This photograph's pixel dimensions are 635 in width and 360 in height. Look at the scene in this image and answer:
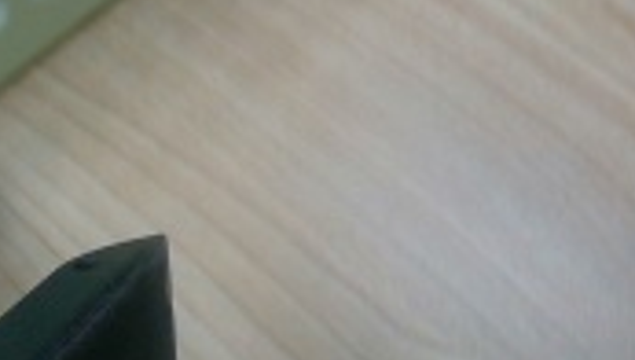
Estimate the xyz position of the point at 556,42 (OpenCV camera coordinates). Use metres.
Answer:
(0.059, -0.034, 0.194)

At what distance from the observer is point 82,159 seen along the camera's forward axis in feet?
0.672

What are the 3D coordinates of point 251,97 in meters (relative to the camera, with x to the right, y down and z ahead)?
(-0.016, -0.020, 0.205)

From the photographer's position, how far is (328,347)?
0.162 metres

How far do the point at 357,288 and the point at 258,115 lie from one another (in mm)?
56

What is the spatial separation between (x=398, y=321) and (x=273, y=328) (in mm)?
26

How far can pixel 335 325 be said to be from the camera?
6.48 inches

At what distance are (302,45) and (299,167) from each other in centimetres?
3.8

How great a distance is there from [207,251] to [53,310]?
103 mm

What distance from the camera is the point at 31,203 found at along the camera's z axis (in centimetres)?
20.1

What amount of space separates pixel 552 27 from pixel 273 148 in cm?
7.5

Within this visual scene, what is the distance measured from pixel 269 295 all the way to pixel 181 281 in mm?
21

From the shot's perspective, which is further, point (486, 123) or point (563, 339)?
point (486, 123)

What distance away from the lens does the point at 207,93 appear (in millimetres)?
209

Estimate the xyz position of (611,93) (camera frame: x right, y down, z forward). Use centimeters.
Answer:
(6.9, -2.0, 18.3)

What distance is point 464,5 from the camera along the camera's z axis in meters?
0.208

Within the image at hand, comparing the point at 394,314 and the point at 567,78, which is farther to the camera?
the point at 567,78

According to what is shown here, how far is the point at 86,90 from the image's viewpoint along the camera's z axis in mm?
218

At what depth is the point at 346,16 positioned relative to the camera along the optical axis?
0.214 metres

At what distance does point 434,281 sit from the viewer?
0.542ft

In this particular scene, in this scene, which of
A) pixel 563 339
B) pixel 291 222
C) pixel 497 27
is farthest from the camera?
pixel 497 27

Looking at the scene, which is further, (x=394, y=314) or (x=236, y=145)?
(x=236, y=145)

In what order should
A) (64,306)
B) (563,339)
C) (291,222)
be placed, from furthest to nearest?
1. (291,222)
2. (563,339)
3. (64,306)
